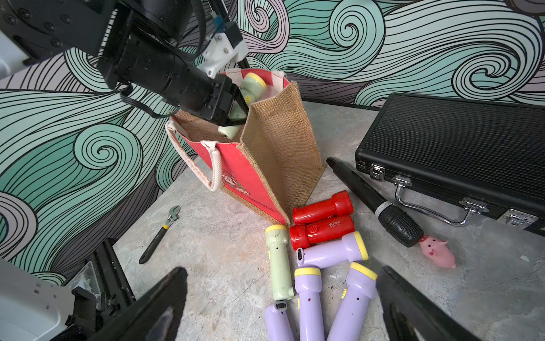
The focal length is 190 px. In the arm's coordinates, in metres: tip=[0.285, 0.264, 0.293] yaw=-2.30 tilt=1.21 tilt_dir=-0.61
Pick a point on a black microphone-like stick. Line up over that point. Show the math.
Black microphone-like stick: at (368, 195)
Spot straight below the gripper: (333, 329)
Offset right in the picture ~ 0.104 m
Offset up in the picture ~ 0.190 m
Picture right, in the arm's axes = (cos(yaw), sin(yaw)) = (cos(-2.30), sin(-2.30)) = (-0.666, -0.746)
Picture up, in the arm's axes = (-sin(yaw), cos(yaw)) = (0.746, -0.666)
Move = offset right * picture right + offset up * picture up = 0.104 * (-0.666, -0.746) + 0.190 * (0.746, -0.666) = (0.072, -0.204) m
New position = tip + move = (0.285, 0.264) + (0.072, -0.204) = (0.357, 0.060) m
Length of the move = sqrt(0.072**2 + (-0.204)**2) = 0.216 m
Already lined up (within 0.02 m)? 0.216 >= 0.02, so no
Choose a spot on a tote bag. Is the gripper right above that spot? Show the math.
Tote bag: at (235, 165)
Spot straight below the gripper: (333, 329)
Offset right in the picture ~ -0.102 m
Offset up in the picture ~ 0.184 m
Picture right, in the arm's axes = (cos(yaw), sin(yaw)) = (cos(-2.30), sin(-2.30)) = (-0.666, -0.746)
Picture up, in the arm's axes = (-sin(yaw), cos(yaw)) = (0.746, -0.666)
Move = offset right * picture right + offset up * picture up = -0.102 * (-0.666, -0.746) + 0.184 * (0.746, -0.666) = (0.205, -0.046) m
New position = tip + move = (0.285, 0.264) + (0.205, -0.046) = (0.490, 0.218) m
Length of the move = sqrt(0.205**2 + (-0.046)**2) = 0.210 m
Lined up (within 0.02 m)? 0.210 >= 0.02, so no
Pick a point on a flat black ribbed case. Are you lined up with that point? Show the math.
Flat black ribbed case: at (457, 147)
Spot straight below the gripper: (333, 329)
Offset right in the picture ~ 0.264 m
Offset up in the picture ~ 0.229 m
Picture right, in the arm's axes = (cos(yaw), sin(yaw)) = (cos(-2.30), sin(-2.30)) = (-0.666, -0.746)
Picture up, in the arm's axes = (-sin(yaw), cos(yaw)) = (0.746, -0.666)
Move = offset right * picture right + offset up * picture up = 0.264 * (-0.666, -0.746) + 0.229 * (0.746, -0.666) = (-0.005, -0.349) m
New position = tip + move = (0.285, 0.264) + (-0.005, -0.349) = (0.280, -0.085) m
Length of the move = sqrt((-0.005)**2 + (-0.349)**2) = 0.349 m
Lined up (within 0.02 m)? 0.349 >= 0.02, so no
